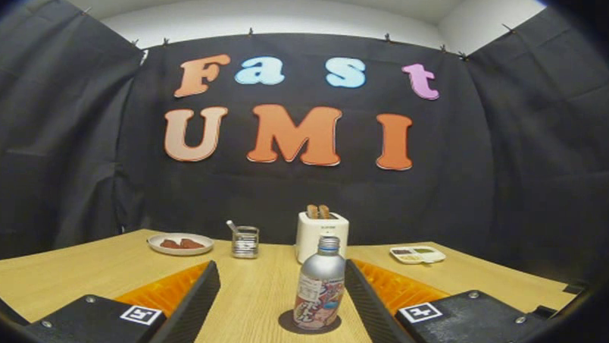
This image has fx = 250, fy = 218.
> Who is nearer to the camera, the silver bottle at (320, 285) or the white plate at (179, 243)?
The silver bottle
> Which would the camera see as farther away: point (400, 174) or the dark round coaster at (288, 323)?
Point (400, 174)
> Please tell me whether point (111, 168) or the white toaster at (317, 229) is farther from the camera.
Point (111, 168)
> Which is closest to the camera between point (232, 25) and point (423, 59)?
Point (423, 59)
